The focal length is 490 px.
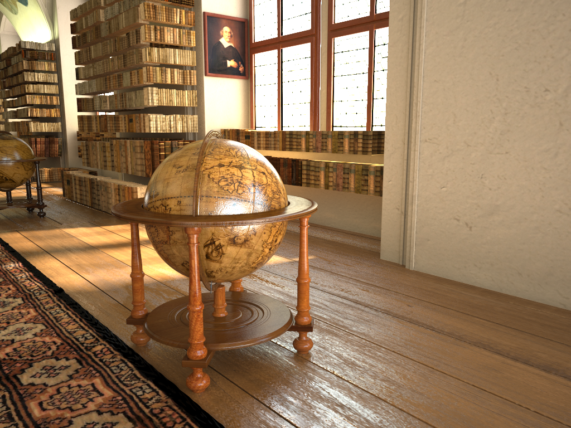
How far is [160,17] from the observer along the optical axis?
753 centimetres

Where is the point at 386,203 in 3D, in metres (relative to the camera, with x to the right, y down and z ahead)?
(1.12, -0.22, 5.48)

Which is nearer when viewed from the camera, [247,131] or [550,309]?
[550,309]

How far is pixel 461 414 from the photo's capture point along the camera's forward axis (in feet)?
8.38

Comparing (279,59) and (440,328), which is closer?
(440,328)

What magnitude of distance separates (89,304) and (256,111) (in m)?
5.31

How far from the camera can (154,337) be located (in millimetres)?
2957

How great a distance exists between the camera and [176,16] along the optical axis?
25.3 feet

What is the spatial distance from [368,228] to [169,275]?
306cm

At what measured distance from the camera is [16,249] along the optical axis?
20.0 feet

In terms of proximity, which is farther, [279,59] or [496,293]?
[279,59]

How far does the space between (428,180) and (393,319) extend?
5.60 ft

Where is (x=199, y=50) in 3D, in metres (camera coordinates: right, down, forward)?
(-1.42, -2.86, 8.15)

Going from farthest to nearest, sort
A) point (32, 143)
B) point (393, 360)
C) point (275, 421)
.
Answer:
point (32, 143), point (393, 360), point (275, 421)

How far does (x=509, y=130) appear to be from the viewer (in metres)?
4.23

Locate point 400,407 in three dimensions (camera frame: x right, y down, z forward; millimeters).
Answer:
(606, 969, 2613)

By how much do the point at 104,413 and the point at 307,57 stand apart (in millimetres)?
6191

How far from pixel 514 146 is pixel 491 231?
0.78 meters

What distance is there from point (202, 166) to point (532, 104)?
2.89 meters

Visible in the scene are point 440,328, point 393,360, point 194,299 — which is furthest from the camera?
point 440,328

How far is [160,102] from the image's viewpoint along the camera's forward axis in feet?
25.4

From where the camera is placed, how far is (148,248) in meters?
6.15

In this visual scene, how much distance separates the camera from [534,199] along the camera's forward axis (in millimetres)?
4141
